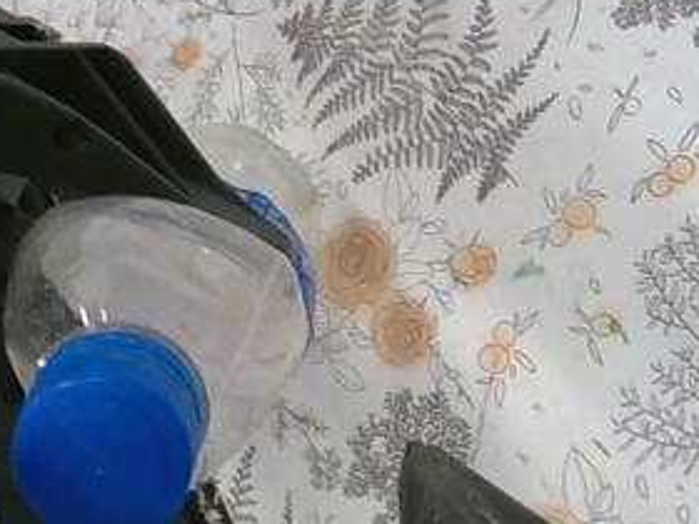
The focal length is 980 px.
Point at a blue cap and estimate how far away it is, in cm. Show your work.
Location: (108, 437)
Edges: (20, 411), (199, 459)
Span in pixels = √((199 − 20)² + (459 − 411)²) = 185 px
Actual span ≈ 2.9 cm
Depth = focal length × actual span ÷ span in pixels = 980 × 2.9 ÷ 185 = 15.4 cm
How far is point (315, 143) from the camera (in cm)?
44.8
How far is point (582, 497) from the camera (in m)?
0.334
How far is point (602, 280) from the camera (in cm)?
34.3
